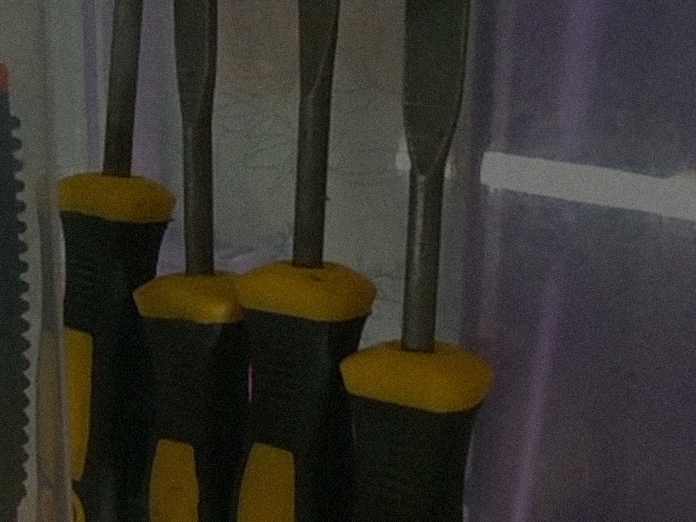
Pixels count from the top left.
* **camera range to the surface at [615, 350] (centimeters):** 15.6
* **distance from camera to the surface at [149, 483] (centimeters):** 10.8
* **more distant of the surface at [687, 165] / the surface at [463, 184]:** surface at [463, 184]
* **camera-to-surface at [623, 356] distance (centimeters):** 15.5
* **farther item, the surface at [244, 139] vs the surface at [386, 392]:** surface at [244, 139]
